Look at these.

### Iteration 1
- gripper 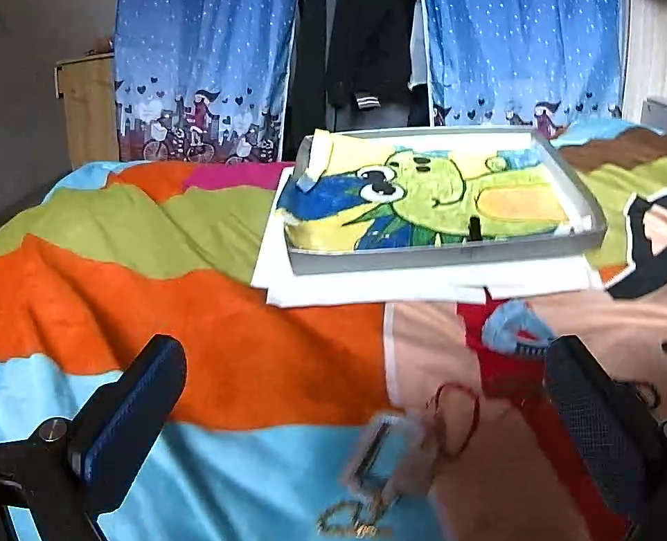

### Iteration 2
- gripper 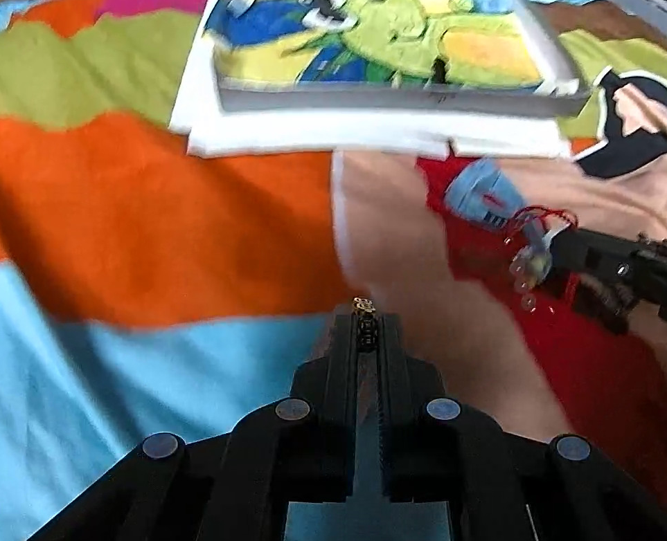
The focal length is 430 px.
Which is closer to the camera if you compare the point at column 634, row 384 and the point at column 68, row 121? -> The point at column 634, row 384
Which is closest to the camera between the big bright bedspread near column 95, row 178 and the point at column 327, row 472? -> The point at column 327, row 472
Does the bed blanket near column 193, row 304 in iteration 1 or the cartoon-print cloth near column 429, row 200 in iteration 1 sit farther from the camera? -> The cartoon-print cloth
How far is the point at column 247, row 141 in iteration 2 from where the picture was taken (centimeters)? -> Approx. 31.7 cm
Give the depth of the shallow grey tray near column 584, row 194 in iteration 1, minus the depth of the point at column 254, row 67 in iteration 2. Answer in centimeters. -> 10.1 cm
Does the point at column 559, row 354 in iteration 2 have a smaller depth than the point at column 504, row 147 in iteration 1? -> Yes
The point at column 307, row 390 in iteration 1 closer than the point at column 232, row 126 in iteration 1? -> Yes
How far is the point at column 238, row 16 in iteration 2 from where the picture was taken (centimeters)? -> Approx. 36.4 cm
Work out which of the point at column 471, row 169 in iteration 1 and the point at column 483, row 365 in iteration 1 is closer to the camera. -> The point at column 483, row 365 in iteration 1
